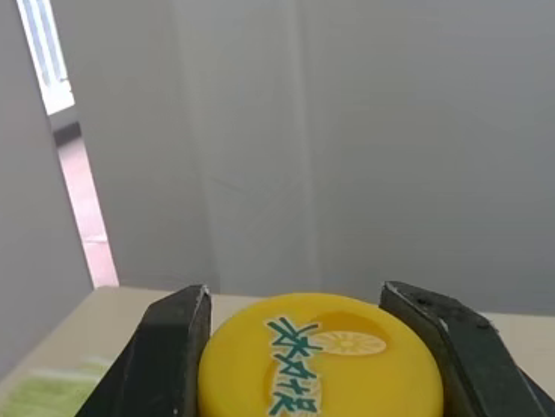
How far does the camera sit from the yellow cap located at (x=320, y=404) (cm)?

6.8 centimeters

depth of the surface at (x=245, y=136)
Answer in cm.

77.7 centimeters

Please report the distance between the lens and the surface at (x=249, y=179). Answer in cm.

79.9 centimeters

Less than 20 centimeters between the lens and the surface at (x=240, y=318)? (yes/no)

yes

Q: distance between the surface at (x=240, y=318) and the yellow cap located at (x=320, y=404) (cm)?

1.9 centimeters

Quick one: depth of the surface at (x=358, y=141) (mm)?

782 millimeters

